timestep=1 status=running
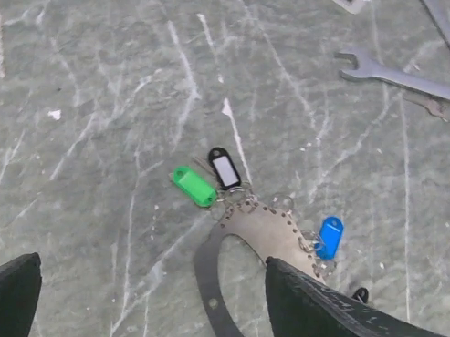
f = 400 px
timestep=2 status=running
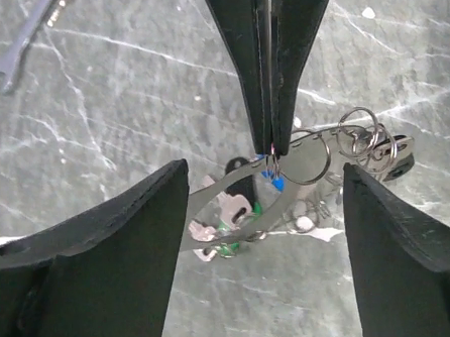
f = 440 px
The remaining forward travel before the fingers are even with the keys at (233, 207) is 74mm.
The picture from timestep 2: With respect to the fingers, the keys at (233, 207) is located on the left.
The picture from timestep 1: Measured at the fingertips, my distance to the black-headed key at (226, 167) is 265mm.
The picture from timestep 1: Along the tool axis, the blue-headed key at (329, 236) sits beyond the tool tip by 155mm.
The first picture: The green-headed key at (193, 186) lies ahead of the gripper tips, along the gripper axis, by 185mm.
